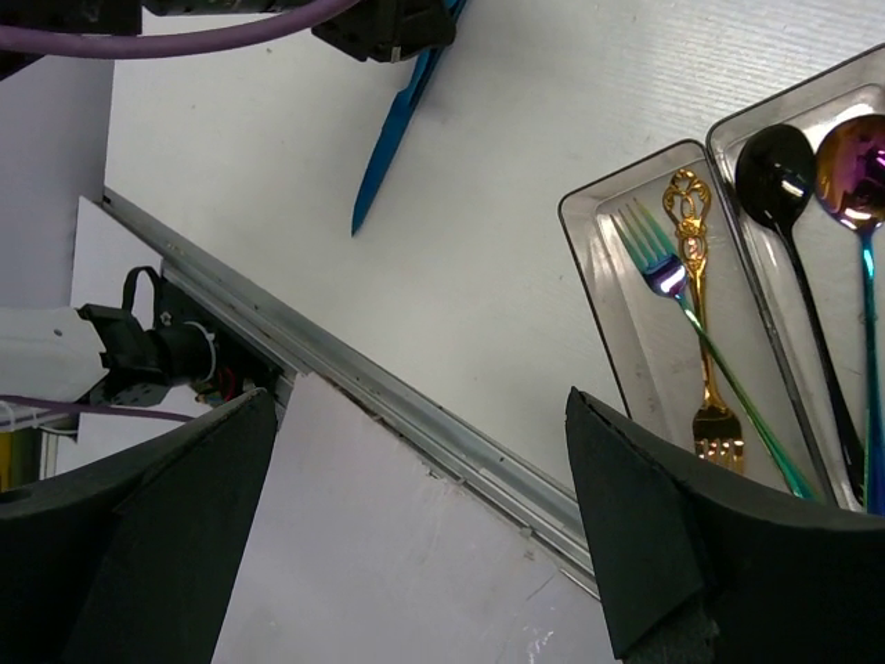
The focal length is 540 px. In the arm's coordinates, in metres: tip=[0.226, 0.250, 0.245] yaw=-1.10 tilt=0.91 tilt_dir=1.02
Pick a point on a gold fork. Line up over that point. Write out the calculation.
Gold fork: at (716, 436)
Spot straight below the gripper: (638, 322)
Gap right in the picture ≈ 0.051 m
Gap up in the picture ≈ -0.065 m
Picture right, in the arm's axes = (cos(yaw), sin(yaw)) = (cos(-1.10), sin(-1.10)) = (0.454, -0.891)
Picture up, in the arm's axes = (-sin(yaw), cos(yaw)) = (0.891, 0.454)
Move = gap right × picture right + gap up × picture up = 0.051 × (0.454, -0.891) + (-0.065) × (0.891, 0.454) = (-0.035, -0.075) m
New position = tip + move = (0.226, 0.250) + (-0.035, -0.075) = (0.191, 0.175) m
Length of the move = √((-0.035)² + (-0.075)²) = 0.083 m
Already lined up (within 0.02 m)? 0.083 ≥ 0.02, so no
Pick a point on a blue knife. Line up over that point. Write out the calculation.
Blue knife: at (404, 104)
Spot straight below the gripper: (638, 322)
Gap right in the picture ≈ -0.179 m
Gap up in the picture ≈ 0.154 m
Picture right, in the arm's axes = (cos(yaw), sin(yaw)) = (cos(-1.10), sin(-1.10)) = (0.454, -0.891)
Picture up, in the arm's axes = (-sin(yaw), cos(yaw)) = (0.891, 0.454)
Move = gap right × picture right + gap up × picture up = -0.179 × (0.454, -0.891) + 0.154 × (0.891, 0.454) = (0.056, 0.229) m
New position = tip + move = (0.226, 0.250) + (0.056, 0.229) = (0.282, 0.479) m
Length of the move = √(0.056² + 0.229²) = 0.236 m
Already lined up (within 0.02 m)? 0.236 ≥ 0.02, so no
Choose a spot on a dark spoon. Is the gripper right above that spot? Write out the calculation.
Dark spoon: at (776, 172)
Spot straight below the gripper: (638, 322)
Gap right in the picture ≈ 0.069 m
Gap up in the picture ≈ 0.086 m
Picture right, in the arm's axes = (cos(yaw), sin(yaw)) = (cos(-1.10), sin(-1.10)) = (0.454, -0.891)
Picture up, in the arm's axes = (-sin(yaw), cos(yaw)) = (0.891, 0.454)
Move = gap right × picture right + gap up × picture up = 0.069 × (0.454, -0.891) + 0.086 × (0.891, 0.454) = (0.108, -0.022) m
New position = tip + move = (0.226, 0.250) + (0.108, -0.022) = (0.334, 0.228) m
Length of the move = √(0.108² + (-0.022)²) = 0.110 m
Lined up (within 0.02 m)? 0.110 ≥ 0.02, so no
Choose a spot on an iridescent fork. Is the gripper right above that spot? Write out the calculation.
Iridescent fork: at (650, 248)
Spot straight below the gripper: (638, 322)
Gap right in the picture ≈ 0.006 m
Gap up in the picture ≈ 0.046 m
Picture right, in the arm's axes = (cos(yaw), sin(yaw)) = (cos(-1.10), sin(-1.10)) = (0.454, -0.891)
Picture up, in the arm's axes = (-sin(yaw), cos(yaw)) = (0.891, 0.454)
Move = gap right × picture right + gap up × picture up = 0.006 × (0.454, -0.891) + 0.046 × (0.891, 0.454) = (0.044, 0.016) m
New position = tip + move = (0.226, 0.250) + (0.044, 0.016) = (0.270, 0.266) m
Length of the move = √(0.044² + 0.016²) = 0.047 m
Lined up (within 0.02 m)? 0.047 ≥ 0.02, so no
